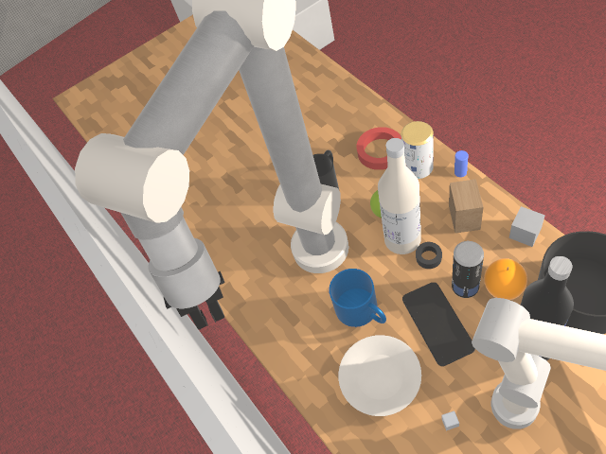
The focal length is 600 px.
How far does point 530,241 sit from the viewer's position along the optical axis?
116.4 cm

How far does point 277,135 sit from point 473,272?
0.43 m

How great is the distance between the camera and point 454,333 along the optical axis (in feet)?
3.61

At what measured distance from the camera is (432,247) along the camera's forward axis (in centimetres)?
119.8

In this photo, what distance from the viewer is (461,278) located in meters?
1.08

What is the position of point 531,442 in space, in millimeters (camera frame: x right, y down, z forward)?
(383, 361, 984)

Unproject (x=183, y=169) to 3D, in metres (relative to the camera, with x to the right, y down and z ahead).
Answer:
(-0.146, -0.070, 0.746)

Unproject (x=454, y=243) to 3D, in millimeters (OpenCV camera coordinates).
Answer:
(309, 34, 1213)

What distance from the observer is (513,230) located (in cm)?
116.6

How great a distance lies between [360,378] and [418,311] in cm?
16.9

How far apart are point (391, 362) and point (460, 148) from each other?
137.7 cm

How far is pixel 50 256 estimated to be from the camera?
7.723ft

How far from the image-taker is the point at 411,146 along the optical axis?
1.22 meters

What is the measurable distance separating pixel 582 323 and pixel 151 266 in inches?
28.61

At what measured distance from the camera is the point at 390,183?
3.450ft

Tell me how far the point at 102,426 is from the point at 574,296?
4.945 ft

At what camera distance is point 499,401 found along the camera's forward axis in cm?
99.5

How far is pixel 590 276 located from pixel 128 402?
4.853 ft
